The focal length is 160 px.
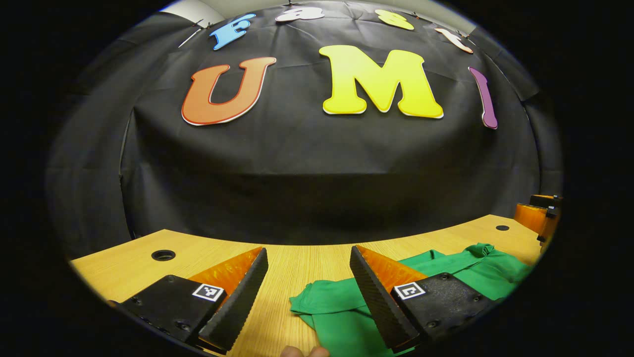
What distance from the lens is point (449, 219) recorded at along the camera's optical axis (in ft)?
1.094

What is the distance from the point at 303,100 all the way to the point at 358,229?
361 millimetres

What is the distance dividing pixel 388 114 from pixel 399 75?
0.570 ft

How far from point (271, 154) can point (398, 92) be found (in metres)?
0.373

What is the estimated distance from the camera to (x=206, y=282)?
6.3 centimetres

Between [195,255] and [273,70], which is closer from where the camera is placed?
[195,255]

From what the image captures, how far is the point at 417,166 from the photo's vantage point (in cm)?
31.4

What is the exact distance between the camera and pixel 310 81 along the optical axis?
325 millimetres

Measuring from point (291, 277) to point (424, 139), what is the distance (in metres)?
0.432

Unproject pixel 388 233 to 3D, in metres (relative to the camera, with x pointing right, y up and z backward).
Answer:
(0.176, -0.142, -0.339)

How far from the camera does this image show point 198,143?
31.7cm

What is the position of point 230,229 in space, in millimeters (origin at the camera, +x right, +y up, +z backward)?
(-214, -135, -342)

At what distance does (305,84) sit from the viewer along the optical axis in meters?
0.325

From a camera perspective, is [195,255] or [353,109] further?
[353,109]

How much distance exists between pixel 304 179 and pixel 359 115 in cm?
21.0

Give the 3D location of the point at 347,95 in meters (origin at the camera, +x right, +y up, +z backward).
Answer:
(0.078, 0.239, -0.330)

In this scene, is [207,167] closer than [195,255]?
No

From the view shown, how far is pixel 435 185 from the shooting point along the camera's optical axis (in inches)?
12.77

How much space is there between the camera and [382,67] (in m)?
0.310

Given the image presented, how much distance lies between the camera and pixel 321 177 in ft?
1.064

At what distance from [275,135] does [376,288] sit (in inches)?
13.40
